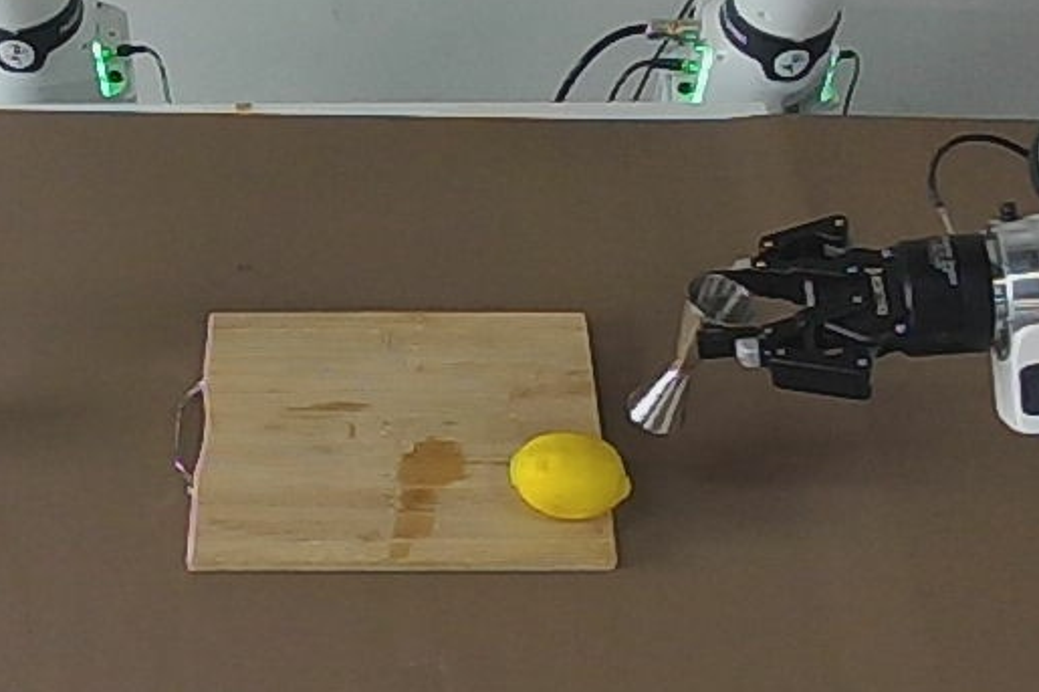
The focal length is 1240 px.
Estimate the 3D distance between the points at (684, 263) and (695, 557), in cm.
30.0
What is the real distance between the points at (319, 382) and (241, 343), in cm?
7.9
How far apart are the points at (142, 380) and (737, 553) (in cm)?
50.8
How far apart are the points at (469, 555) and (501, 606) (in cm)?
4.5
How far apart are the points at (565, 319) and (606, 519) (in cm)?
20.0
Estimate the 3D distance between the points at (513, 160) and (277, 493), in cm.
44.1
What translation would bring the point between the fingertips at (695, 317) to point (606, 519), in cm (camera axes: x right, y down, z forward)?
-3.2, 15.3, 14.2
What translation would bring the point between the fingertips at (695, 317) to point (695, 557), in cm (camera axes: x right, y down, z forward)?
3.8, 18.4, 15.0
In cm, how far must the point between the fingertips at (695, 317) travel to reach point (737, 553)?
24.7
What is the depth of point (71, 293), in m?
1.113
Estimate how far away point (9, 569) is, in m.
0.951
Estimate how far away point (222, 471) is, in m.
0.986
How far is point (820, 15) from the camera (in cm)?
126.5
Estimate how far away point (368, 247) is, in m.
1.150
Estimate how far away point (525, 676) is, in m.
0.906
